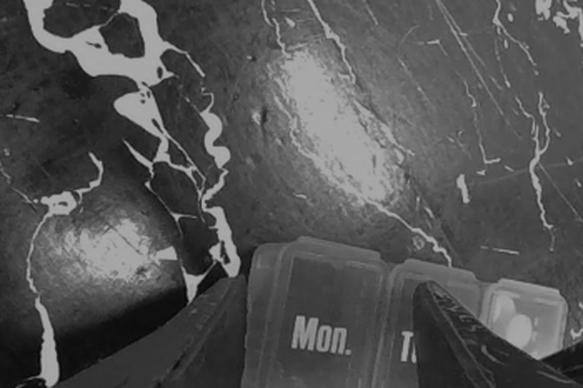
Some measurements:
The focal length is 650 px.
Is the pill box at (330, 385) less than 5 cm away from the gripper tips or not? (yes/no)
yes
